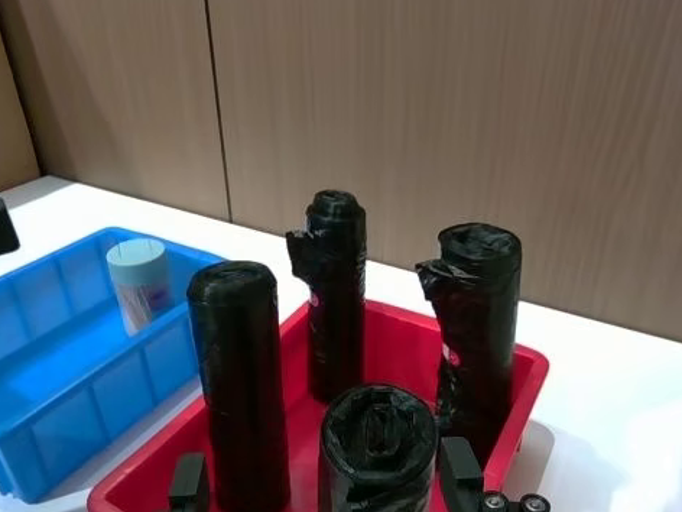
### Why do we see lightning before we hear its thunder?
Light travels through air much faster than sound does, so the flash reaches us first.

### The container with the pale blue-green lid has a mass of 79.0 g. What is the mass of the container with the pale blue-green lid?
The container's mass is 79.0 g.

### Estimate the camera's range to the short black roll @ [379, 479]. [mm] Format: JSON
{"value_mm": 175}

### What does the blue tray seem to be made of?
The blue tray seems to be made of plastic.

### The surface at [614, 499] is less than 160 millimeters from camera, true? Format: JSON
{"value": false}

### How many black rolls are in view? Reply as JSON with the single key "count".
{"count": 4}

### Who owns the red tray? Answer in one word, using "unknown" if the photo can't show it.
Unknown

